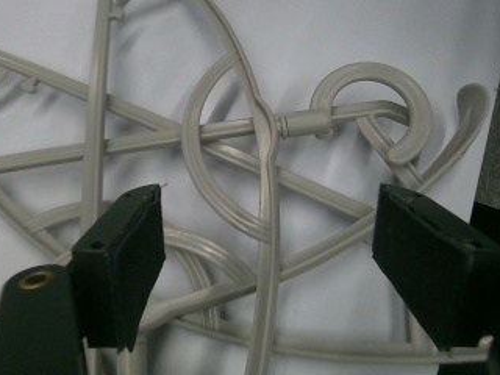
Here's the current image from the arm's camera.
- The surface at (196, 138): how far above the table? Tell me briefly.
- Its height is 2.3 cm.
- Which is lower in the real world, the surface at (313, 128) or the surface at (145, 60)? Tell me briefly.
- The surface at (145, 60) is lower.
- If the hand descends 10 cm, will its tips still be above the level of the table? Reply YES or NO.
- NO
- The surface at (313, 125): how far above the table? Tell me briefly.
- Its height is 2.9 cm.
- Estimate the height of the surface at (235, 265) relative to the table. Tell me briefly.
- Its height is 1.7 cm.
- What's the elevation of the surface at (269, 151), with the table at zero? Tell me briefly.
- It's 1.9 cm up.
